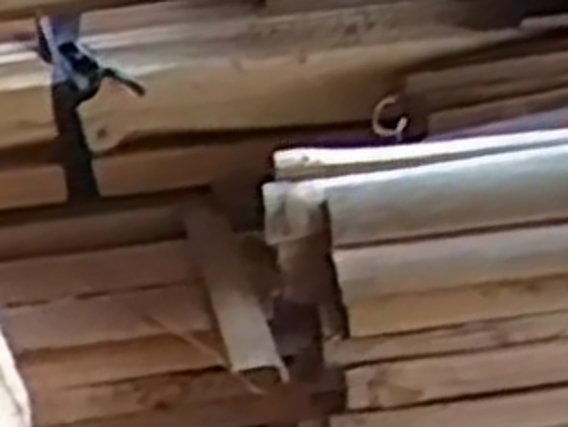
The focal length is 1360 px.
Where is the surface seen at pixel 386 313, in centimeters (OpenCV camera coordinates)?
(4.3, 4.2, 57.4)

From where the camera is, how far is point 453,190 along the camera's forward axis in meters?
0.60

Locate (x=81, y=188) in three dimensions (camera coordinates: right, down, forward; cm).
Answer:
(-13.2, -1.6, 89.2)

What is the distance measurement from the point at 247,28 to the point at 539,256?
1.232ft

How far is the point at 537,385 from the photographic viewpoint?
577mm

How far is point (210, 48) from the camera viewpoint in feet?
2.92

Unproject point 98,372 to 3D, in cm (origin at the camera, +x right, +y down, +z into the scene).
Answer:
(-10.9, 9.3, 79.3)

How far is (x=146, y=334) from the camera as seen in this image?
78.6 cm

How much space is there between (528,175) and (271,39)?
1.074 ft

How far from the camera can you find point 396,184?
0.60m

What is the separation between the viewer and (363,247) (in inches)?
22.99

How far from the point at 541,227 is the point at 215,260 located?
31.4cm

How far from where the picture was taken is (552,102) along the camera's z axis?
2.657 ft

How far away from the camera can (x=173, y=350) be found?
783 millimetres

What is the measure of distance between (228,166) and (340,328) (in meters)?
0.33

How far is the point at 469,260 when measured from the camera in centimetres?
58.5

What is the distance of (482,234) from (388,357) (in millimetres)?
69
